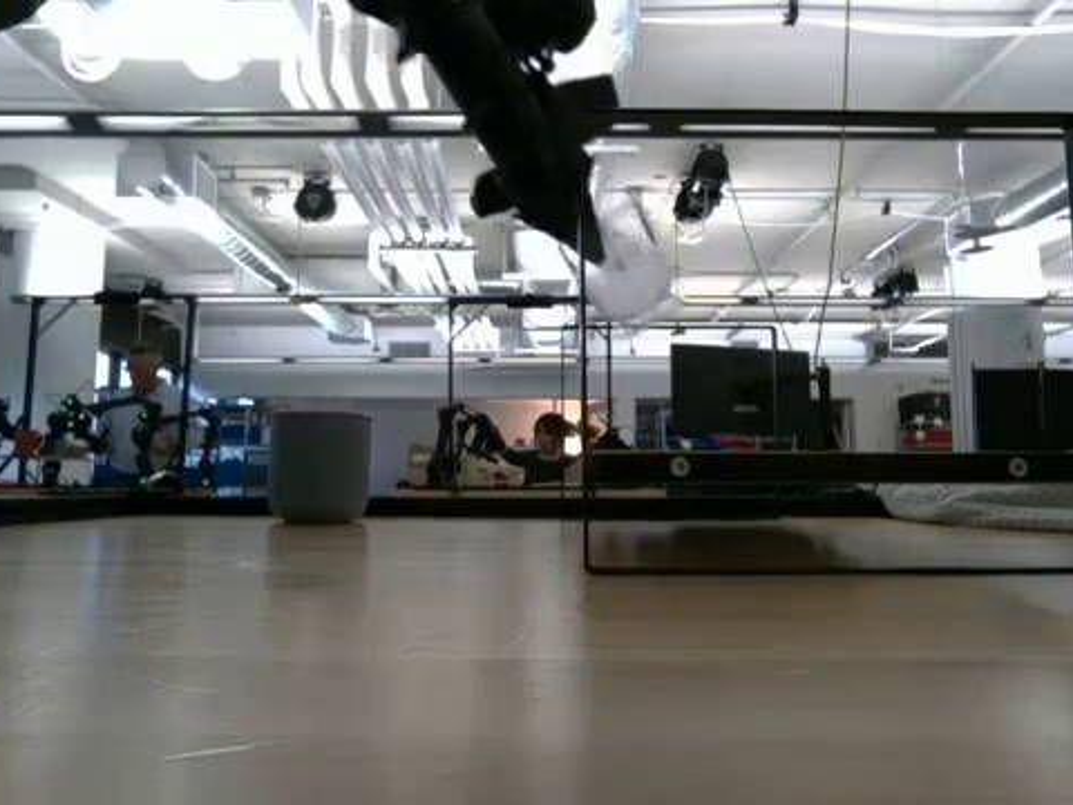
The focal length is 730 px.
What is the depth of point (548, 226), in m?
0.57
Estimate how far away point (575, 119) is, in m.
0.47
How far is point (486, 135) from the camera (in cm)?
53.8
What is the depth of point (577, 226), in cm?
55.7
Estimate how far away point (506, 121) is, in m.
0.53
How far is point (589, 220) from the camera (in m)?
0.56
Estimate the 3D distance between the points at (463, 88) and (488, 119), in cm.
2.8
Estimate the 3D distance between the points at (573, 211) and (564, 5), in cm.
15.2
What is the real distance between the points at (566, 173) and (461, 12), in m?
0.13
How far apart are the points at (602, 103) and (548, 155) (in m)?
0.05
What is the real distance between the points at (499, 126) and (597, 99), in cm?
8.6
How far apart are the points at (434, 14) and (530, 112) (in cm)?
9.3
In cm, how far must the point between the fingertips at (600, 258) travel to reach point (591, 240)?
1.9
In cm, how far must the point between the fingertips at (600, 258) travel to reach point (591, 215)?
3.5
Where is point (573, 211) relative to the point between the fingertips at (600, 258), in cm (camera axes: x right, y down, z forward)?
-2.2, -3.1, -2.3
